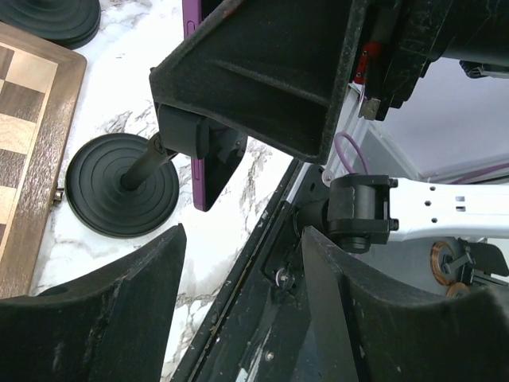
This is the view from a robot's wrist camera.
Which side of the photo is the chessboard near (41, 73) not on, right or left?
Options: left | right
right
To push the chessboard near (41, 73) off the farther of the photo's left and right edges, which side of it do I poke, left or right?
Options: right | left
left
